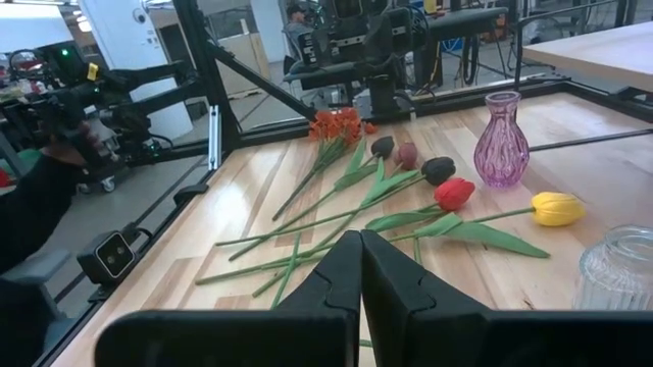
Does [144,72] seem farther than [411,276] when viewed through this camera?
Yes

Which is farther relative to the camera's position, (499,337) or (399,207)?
(399,207)

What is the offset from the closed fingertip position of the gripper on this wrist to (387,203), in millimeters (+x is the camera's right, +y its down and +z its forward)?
(67, 5, 324)

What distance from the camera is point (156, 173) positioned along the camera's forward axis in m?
3.45

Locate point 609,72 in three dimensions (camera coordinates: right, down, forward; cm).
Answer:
(23.6, -9.4, 27.5)

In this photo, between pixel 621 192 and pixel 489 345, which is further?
pixel 621 192

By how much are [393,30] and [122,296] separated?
52.7 centimetres

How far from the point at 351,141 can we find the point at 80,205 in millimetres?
3421

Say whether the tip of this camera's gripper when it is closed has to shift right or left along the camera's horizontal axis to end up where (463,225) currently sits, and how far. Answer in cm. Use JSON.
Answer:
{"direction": "right", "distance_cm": 12.6}

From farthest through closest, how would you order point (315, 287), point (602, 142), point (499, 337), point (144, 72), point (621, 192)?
point (144, 72) → point (602, 142) → point (621, 192) → point (315, 287) → point (499, 337)

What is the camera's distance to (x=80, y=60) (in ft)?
2.29

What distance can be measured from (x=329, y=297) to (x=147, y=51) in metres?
4.30

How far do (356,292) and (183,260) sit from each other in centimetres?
40.0

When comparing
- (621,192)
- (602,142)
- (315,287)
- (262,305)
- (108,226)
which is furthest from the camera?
(108,226)

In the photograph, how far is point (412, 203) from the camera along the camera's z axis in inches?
16.56

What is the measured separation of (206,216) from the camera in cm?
50.5

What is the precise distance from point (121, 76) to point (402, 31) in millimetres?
628

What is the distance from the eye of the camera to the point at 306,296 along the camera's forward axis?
6.3 centimetres

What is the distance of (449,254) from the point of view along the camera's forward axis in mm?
328

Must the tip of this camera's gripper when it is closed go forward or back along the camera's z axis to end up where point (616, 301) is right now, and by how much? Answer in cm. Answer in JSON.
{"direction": "forward", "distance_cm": 7.6}

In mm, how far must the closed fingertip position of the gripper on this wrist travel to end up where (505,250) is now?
266

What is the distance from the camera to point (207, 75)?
702 millimetres

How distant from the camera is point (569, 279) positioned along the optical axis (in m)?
0.27

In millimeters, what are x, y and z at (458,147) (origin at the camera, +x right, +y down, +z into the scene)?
(215, -62, 543)

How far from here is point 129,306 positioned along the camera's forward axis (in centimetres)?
35.5

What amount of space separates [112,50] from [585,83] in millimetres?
4042

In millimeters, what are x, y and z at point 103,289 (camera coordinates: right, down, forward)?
(-263, 122, 385)
